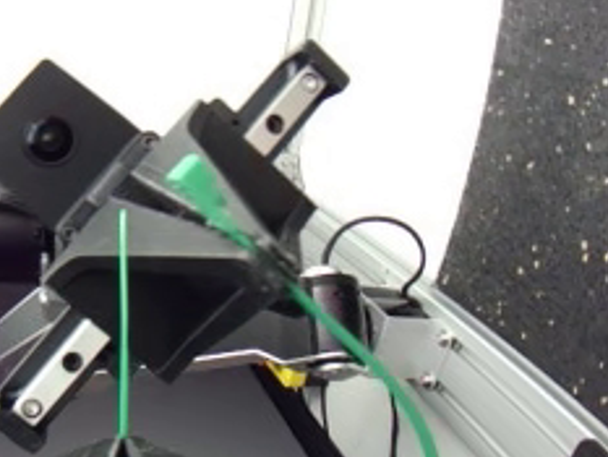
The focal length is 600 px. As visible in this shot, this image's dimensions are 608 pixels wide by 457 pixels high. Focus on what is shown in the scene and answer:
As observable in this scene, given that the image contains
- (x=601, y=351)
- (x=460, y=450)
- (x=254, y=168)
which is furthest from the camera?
(x=460, y=450)

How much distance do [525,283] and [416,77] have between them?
258 millimetres

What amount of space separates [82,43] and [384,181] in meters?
0.411

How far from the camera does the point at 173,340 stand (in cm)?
16.2

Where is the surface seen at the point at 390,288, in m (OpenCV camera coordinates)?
(0.081, 0.054, 0.550)

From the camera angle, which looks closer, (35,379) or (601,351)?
(35,379)

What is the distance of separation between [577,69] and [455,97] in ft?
0.523

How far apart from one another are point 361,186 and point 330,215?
59 mm

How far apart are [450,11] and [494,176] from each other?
0.183 m

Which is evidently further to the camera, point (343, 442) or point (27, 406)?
point (343, 442)

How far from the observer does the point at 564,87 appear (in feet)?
1.383

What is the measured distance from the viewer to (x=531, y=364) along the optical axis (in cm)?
43.1

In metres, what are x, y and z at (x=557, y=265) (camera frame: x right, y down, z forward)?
(0.195, 0.022, 0.422)

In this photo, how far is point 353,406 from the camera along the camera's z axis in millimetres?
658

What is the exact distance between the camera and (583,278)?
0.400m

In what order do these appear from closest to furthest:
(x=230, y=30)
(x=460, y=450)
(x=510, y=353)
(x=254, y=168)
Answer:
(x=254, y=168)
(x=510, y=353)
(x=460, y=450)
(x=230, y=30)

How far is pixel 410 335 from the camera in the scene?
1.605 feet

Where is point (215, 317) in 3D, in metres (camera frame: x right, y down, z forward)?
(-0.023, 0.023, 0.151)

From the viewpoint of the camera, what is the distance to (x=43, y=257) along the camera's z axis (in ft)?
0.776

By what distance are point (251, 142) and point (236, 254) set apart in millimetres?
90

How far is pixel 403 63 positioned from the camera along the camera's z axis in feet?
2.061

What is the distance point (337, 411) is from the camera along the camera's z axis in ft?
2.245

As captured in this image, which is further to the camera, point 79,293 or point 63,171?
point 63,171
